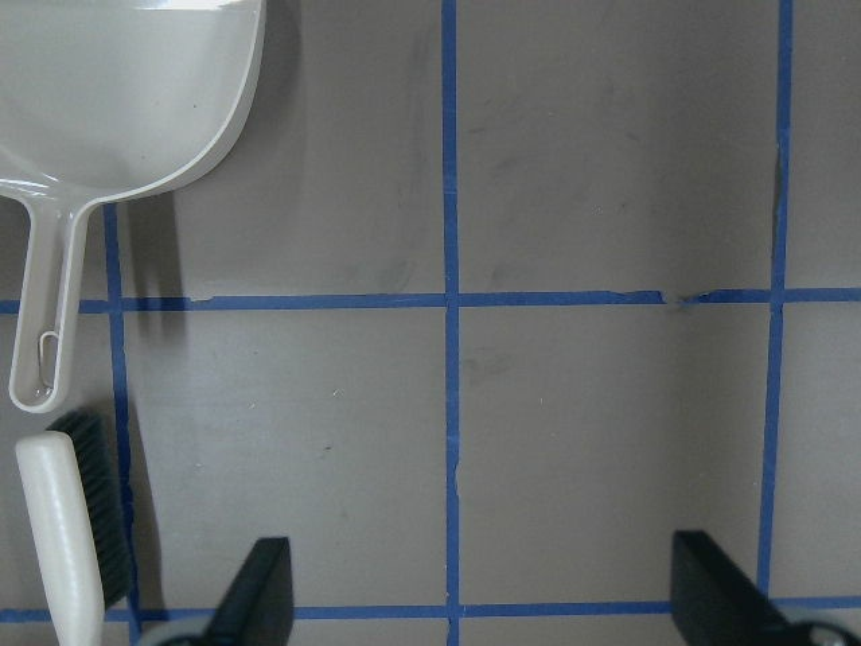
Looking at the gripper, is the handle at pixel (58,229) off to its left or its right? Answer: Left.
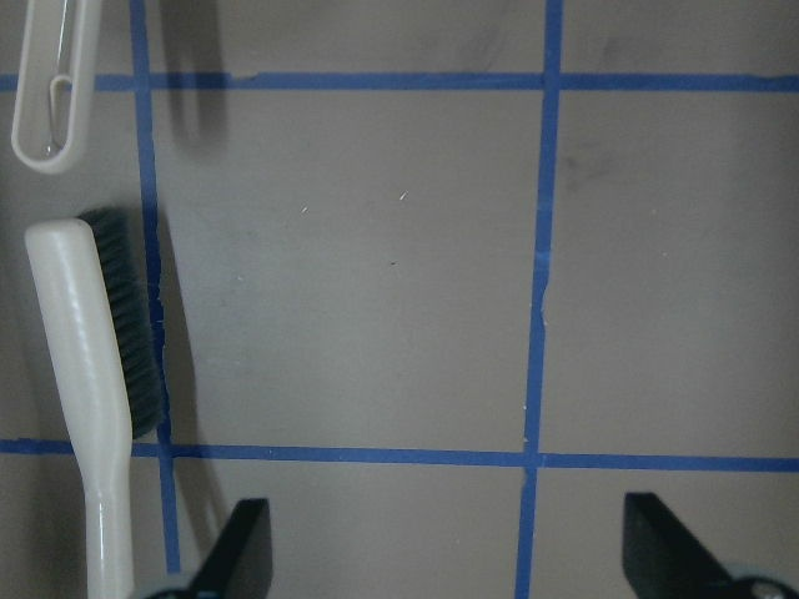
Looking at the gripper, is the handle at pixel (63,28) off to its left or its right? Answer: Left.
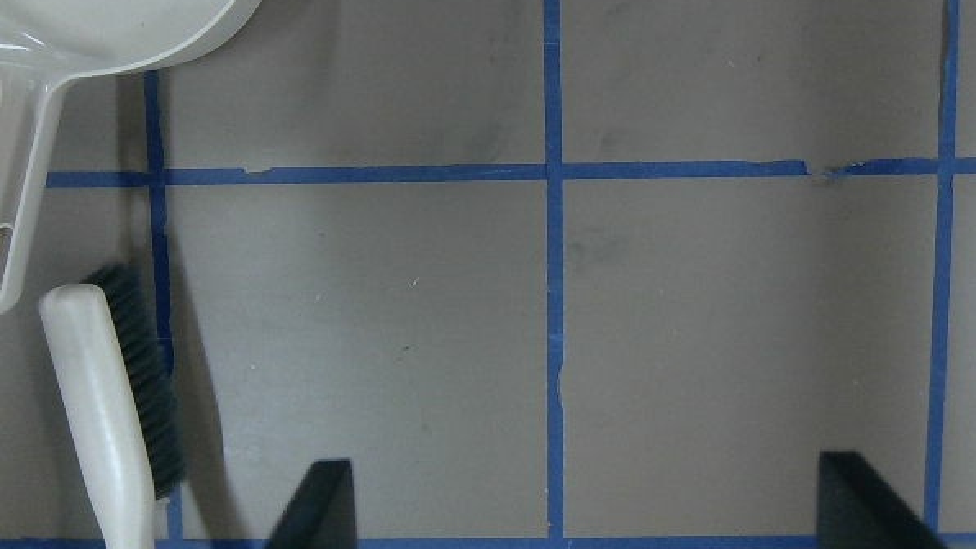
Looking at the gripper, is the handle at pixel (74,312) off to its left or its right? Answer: Left.
